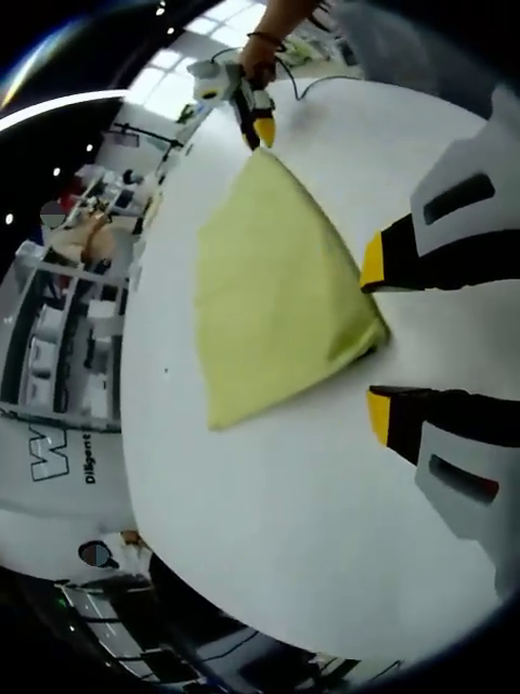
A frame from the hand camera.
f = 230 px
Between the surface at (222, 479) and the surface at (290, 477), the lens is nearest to the surface at (290, 477).
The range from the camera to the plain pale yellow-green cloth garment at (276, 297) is 20.7 centimeters.
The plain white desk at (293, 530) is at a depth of 14.9 centimeters.
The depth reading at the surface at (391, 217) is 13.2 centimeters.
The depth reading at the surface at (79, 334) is 217.1 centimeters.
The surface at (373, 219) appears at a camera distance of 14.4 centimeters.
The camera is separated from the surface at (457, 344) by 9.5 centimeters.
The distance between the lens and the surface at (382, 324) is 13.4 centimeters.
